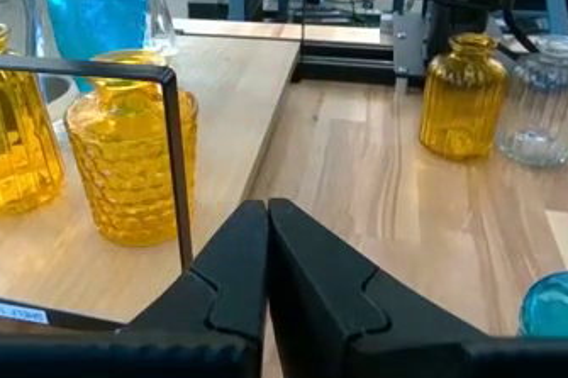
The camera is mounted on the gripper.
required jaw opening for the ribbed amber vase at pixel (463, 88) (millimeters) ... 59
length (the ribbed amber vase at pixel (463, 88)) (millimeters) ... 103
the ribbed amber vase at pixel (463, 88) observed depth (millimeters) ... 441
